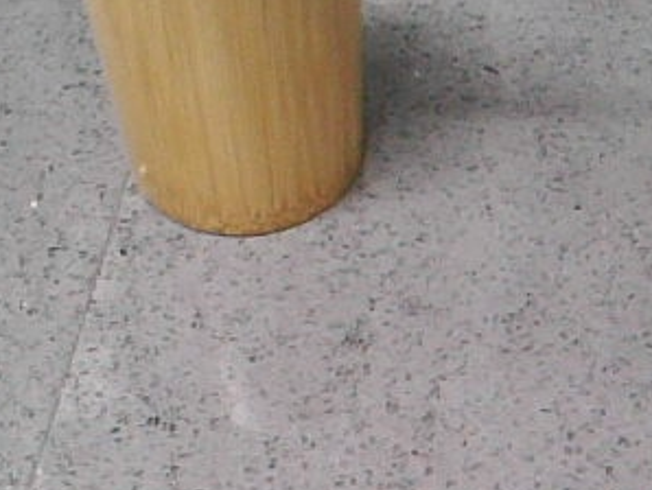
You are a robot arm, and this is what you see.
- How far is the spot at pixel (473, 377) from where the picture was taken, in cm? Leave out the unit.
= 31.9
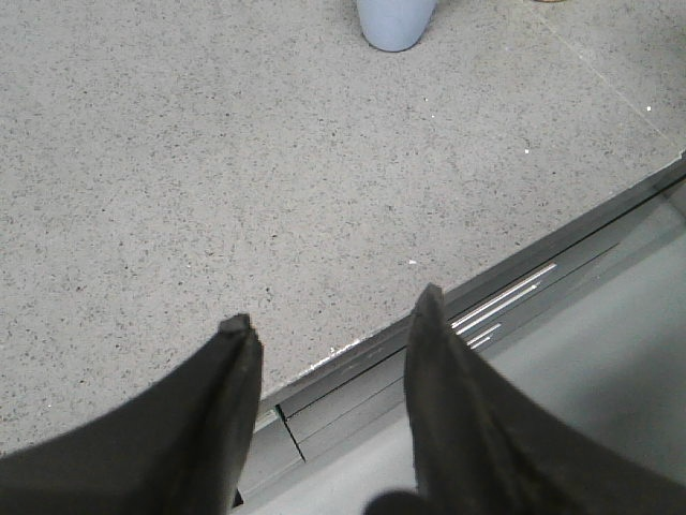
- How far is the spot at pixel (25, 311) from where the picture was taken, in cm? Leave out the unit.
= 35.5
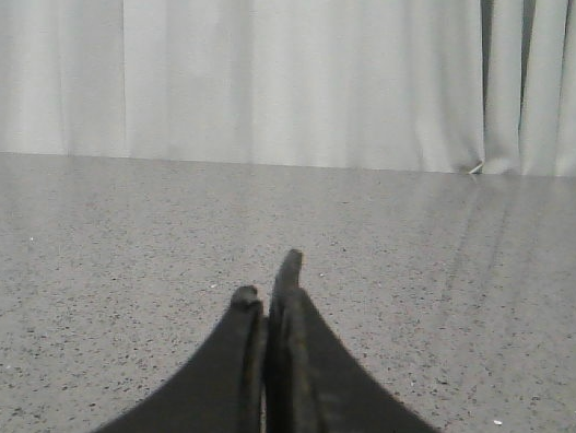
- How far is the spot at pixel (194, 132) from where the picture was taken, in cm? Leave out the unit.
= 78.1
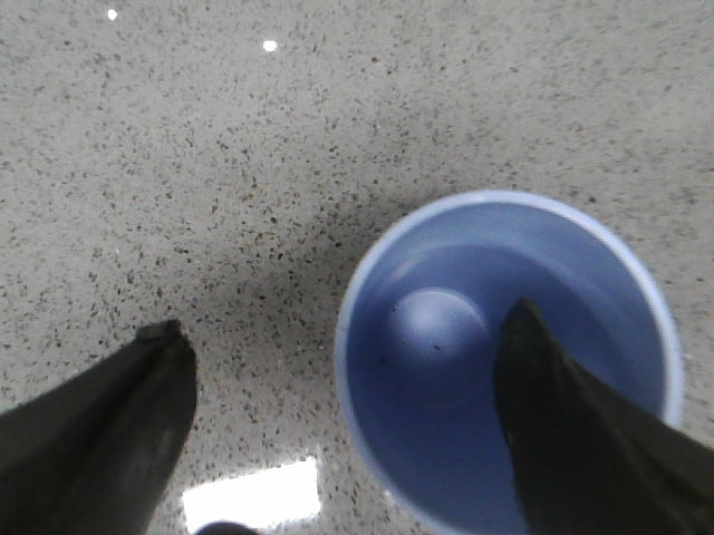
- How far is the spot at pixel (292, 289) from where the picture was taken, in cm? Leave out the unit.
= 23.3
